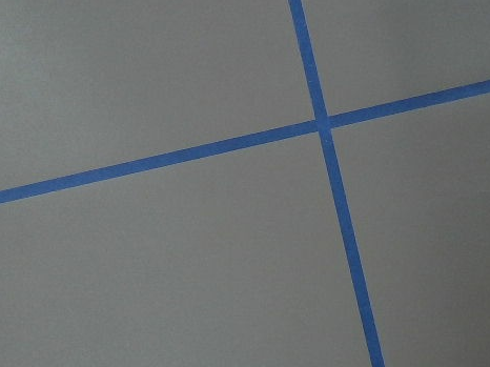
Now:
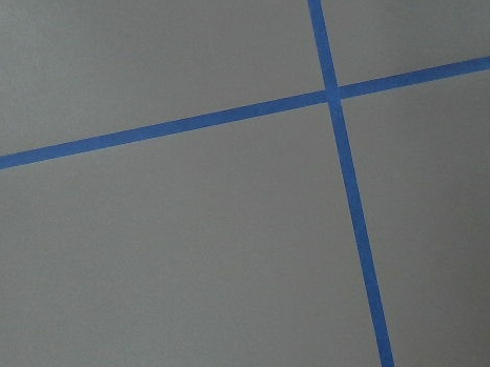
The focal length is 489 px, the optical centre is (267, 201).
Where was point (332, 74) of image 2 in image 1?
[322, 104]
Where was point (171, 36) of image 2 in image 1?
[166, 71]
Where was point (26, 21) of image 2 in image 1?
[27, 59]
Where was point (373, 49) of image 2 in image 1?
[361, 80]
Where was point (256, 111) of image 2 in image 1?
[249, 142]
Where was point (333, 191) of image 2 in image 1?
[326, 217]
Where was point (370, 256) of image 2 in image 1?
[363, 279]
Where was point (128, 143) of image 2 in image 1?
[127, 175]
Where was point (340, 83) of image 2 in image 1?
[329, 113]
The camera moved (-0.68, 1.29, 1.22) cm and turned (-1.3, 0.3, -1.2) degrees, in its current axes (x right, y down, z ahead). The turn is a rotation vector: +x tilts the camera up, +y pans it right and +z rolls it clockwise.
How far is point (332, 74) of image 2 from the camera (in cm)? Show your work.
Match in image 1: (322, 104)
Lens distortion: small
With the camera's turn undone = (322, 104) rotated by (1.3, -0.3, 1.2) degrees = (322, 94)
Shift in y = 94 - 74 = 20 px
Pixels from centre = 94 - 201 = -107 px
Depth = (focal length · move down - pixels from centre · move ahead) / shift = (489 · 1.29 - (-107) · 1.22) / 20 = (630.81 - (-130.54)) / 20 = 761.35 / 20 = 38.1 cm
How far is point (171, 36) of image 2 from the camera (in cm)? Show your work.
Match in image 1: (166, 71)
Lens distortion: small
With the camera's turn undone = (166, 71) rotated by (1.3, -0.3, 1.2) degrees = (166, 57)
Shift in y = 57 - 36 = 21 px
Pixels from centre = 57 - 201 = -144 px
Depth = (focal length · move down - pixels from centre · move ahead) / shift = (489 · 1.29 - (-144) · 1.22) / 21 = (630.81 - (-175.68)) / 21 = 806.49 / 21 = 38.4 cm
